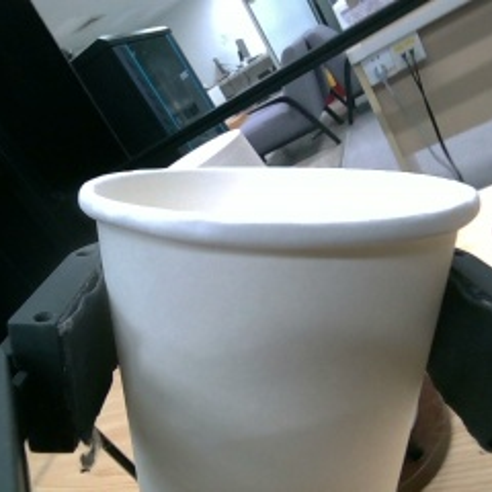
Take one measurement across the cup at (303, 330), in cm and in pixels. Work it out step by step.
True size ≈ 5.3 cm
Edge pixels: (115, 330), (433, 330)
Size in pixels = 433 − 115 = 318 px
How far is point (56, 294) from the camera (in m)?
0.075
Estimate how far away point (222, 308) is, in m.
0.061
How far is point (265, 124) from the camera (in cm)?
333.1
